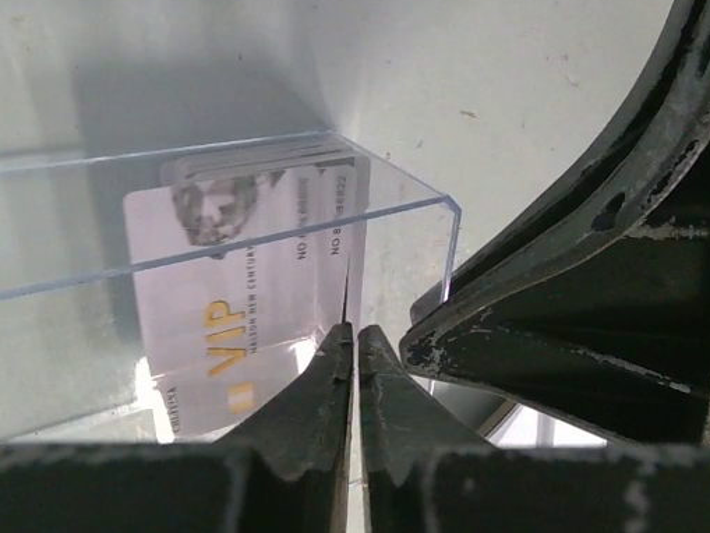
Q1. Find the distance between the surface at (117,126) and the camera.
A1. The camera depth at the surface at (117,126) is 16.2 centimetres.

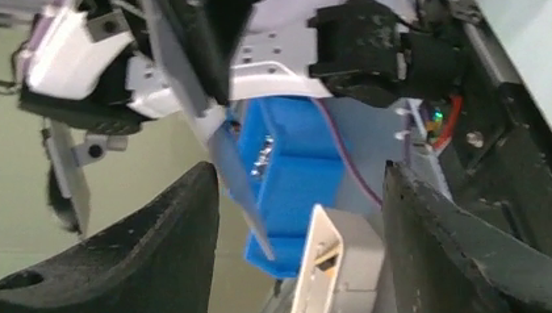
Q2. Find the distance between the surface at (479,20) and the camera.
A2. The camera depth at the surface at (479,20) is 52.7 centimetres.

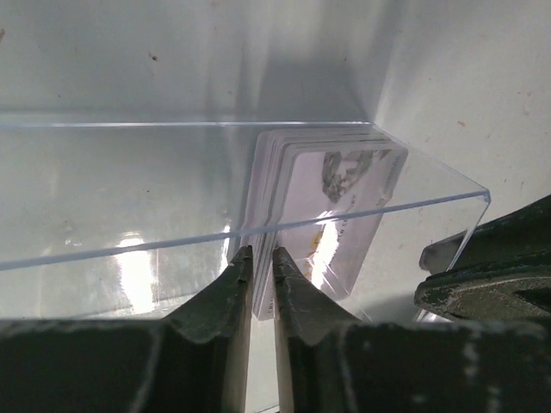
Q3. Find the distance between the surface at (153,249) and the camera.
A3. The camera depth at the surface at (153,249) is 15.4 centimetres.

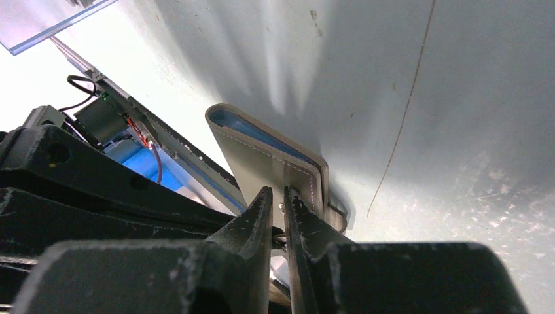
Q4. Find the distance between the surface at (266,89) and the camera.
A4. The camera depth at the surface at (266,89) is 12.0 centimetres.

